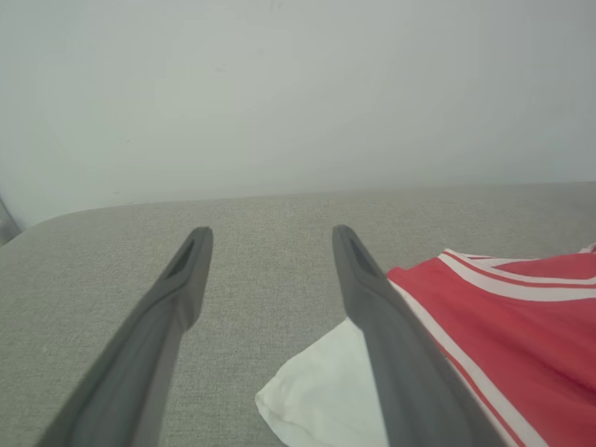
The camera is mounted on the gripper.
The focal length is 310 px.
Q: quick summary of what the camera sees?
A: Two dark gripper fingers reach over a grey surface with a red and white piece of clothing on the right and a pale wall behind.
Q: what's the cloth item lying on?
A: It's lying on a flat grey surface.
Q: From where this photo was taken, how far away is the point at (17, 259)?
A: The point at (17, 259) sits about 33.8 cm away.
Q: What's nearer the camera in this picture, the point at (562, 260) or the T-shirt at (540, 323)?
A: The T-shirt at (540, 323).
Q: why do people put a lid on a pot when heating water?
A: It traps heat so the water boils faster.
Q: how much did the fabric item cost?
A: Can't tell from the photo.
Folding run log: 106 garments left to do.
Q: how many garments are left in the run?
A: There are 106 garments left.
